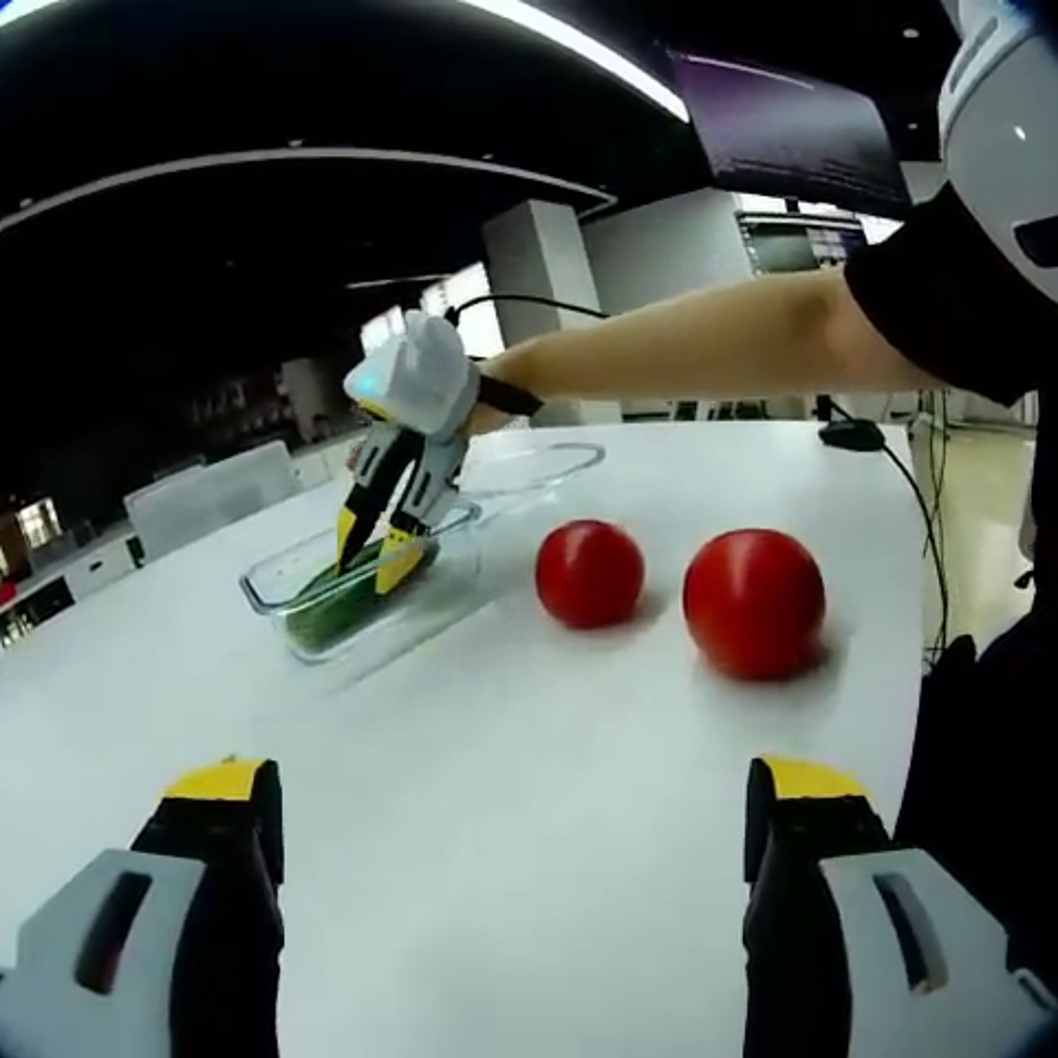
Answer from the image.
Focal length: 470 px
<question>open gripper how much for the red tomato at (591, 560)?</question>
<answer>64mm</answer>
